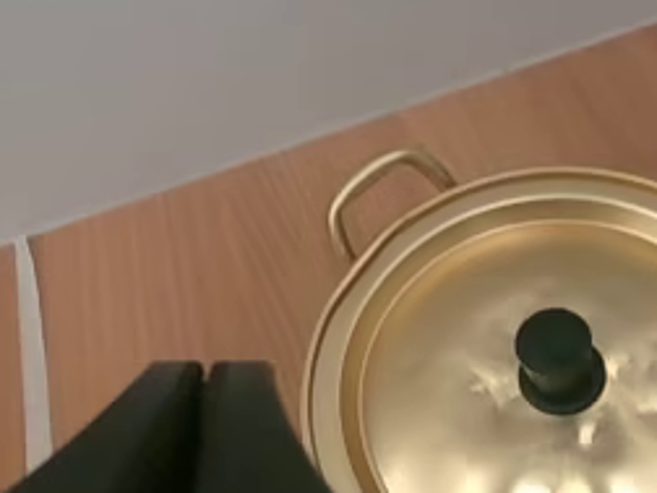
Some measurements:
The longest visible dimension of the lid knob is 0.033 meters.
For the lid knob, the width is 0.024 meters.
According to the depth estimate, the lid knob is 0.306 meters from the camera.
